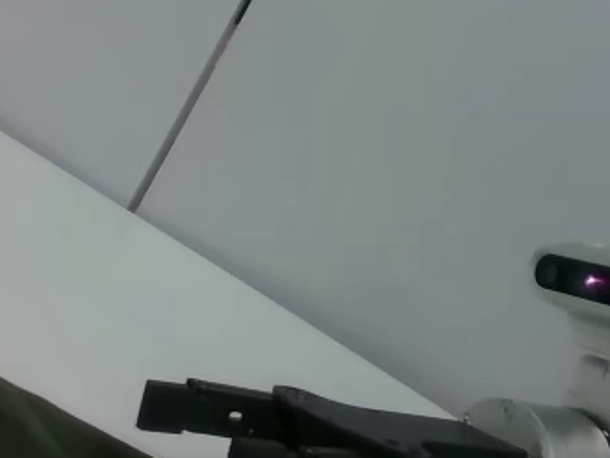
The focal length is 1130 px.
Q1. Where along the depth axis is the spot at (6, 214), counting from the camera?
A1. 27.5 in

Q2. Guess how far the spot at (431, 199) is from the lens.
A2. 31.1 in

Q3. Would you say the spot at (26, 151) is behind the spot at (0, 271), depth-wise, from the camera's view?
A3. Yes

